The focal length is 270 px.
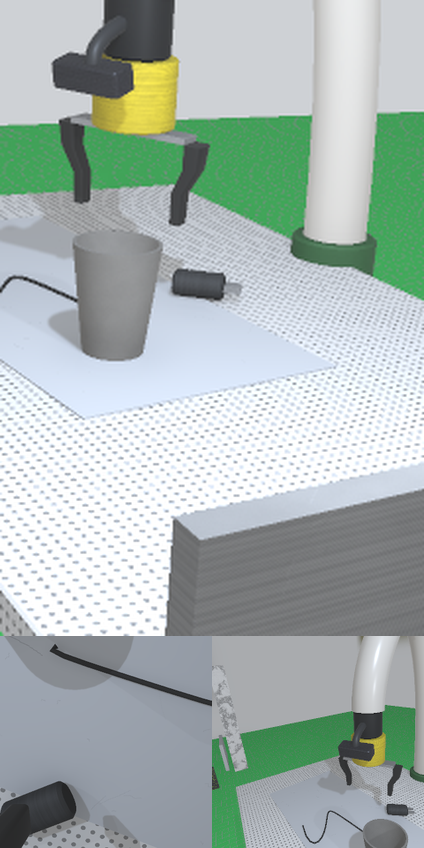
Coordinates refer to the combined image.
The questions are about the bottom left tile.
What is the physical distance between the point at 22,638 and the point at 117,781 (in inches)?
4.70

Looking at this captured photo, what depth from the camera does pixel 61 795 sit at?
188 millimetres

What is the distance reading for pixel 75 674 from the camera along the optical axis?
0.19 metres

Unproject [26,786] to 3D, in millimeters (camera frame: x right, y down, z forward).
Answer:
(-59, 34, 210)

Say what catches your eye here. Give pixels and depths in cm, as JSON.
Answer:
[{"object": "charger", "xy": [45, 806], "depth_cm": 18.8}]

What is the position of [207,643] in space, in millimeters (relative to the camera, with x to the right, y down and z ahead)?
(68, -66, 177)

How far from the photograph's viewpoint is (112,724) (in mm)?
195

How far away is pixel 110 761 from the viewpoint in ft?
0.66

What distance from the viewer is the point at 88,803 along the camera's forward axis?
0.21 metres

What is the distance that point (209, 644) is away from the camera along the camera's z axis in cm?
17.7

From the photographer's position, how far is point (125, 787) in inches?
8.14

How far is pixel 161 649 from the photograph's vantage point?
180 mm
